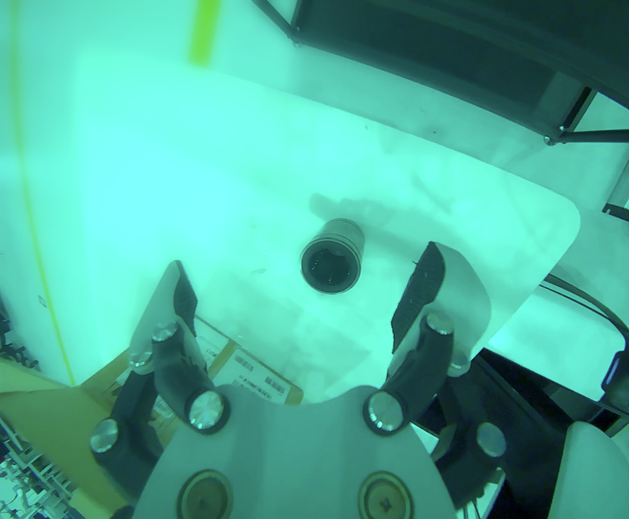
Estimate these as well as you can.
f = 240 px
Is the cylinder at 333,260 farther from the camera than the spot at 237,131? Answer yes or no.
no
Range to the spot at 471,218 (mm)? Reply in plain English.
211 mm or so.
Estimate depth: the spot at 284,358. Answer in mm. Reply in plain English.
The camera is 352 mm from the spot at 284,358.
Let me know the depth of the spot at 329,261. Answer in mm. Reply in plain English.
208 mm from the camera.
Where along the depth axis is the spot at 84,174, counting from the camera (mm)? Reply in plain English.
The camera is 356 mm from the spot at 84,174.
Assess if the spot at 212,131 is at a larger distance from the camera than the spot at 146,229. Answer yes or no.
no
